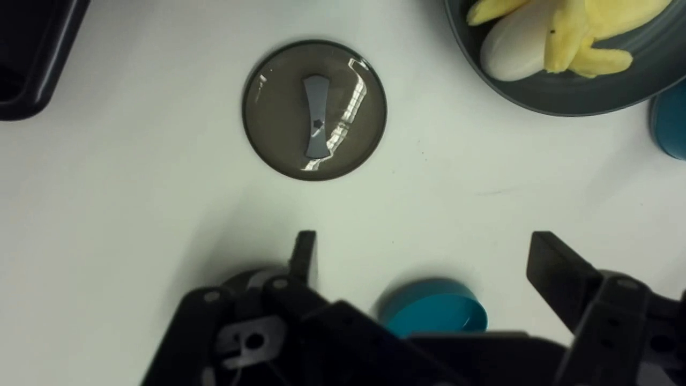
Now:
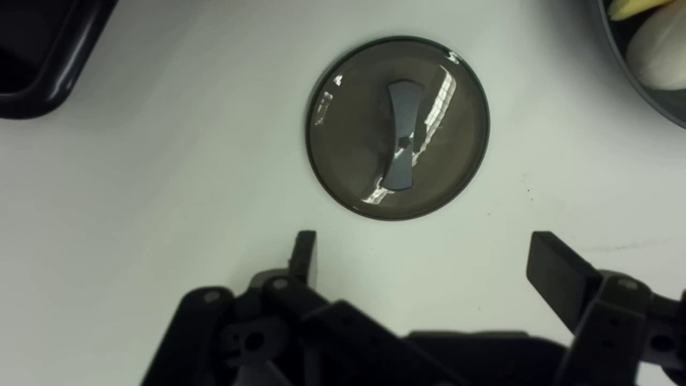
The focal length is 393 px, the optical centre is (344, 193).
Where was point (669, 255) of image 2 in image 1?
[534, 197]
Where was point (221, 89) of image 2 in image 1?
[172, 87]
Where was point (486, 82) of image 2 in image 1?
[382, 73]
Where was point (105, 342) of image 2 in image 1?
[101, 283]
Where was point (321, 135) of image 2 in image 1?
[256, 121]
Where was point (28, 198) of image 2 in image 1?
[26, 176]
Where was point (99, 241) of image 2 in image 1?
[88, 207]
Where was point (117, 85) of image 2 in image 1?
[88, 87]
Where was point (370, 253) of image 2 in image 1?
[303, 206]
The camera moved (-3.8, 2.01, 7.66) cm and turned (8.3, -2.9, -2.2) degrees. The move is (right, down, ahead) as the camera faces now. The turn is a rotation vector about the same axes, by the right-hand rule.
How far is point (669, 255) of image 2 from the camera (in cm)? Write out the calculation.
In image 1: (534, 197)
Lens distortion: small
Corrected for the turn = (534, 197) rotated by (-8.3, 2.9, 2.2) degrees = (561, 263)
Disparity in x = 561 − 669 = -108 px
Pixels from centre = 561 − 344 = 217 px
Depth = (focal length × move right − pixels from centre × move ahead) / disparity = (393 × (-3.8) − 217 × 7.66) / (-108) = (-1493.4 − 1662.22) / (-108) = -3155.62 / (-108) = 29.2 cm
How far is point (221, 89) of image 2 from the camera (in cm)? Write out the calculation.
In image 1: (172, 87)
Lens distortion: small
Corrected for the turn = (172, 87) rotated by (-8.3, 2.9, 2.2) degrees = (203, 142)
Disparity in y = 142 − 89 = 53 px
Pixels from centre = 142 − 193 = -51 px
Depth = (focal length × move down − pixels from centre × move ahead) / disparity = (393 × 2.01 − (-51) × 7.66) / 53 = (789.93 − (-390.66)) / 53 = 1180.59 / 53 = 22.3 cm
